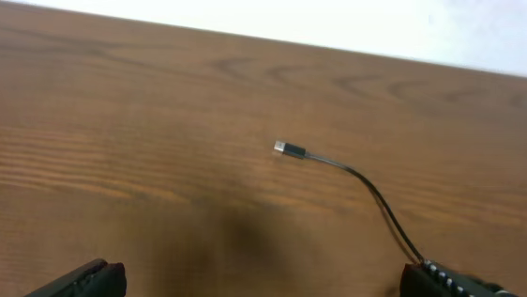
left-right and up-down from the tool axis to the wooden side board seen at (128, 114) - 6.9 in left; 1.4 in down
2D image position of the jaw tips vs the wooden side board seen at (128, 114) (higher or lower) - lower
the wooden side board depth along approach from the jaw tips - 12.1 in
